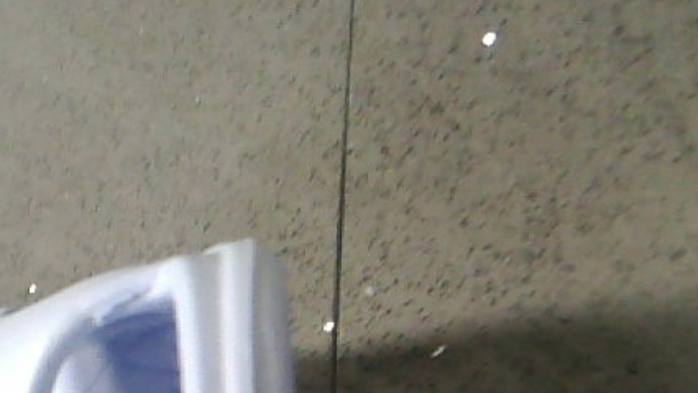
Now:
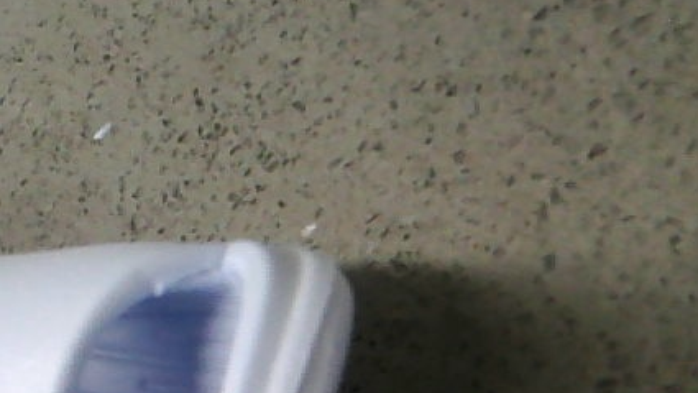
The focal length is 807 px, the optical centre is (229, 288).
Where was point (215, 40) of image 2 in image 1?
hidden
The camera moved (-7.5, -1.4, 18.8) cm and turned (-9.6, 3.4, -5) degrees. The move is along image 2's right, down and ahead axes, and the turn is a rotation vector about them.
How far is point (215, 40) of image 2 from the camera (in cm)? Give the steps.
Match in image 1: hidden, so can't triangulate
Depth ≈ 21.9 cm
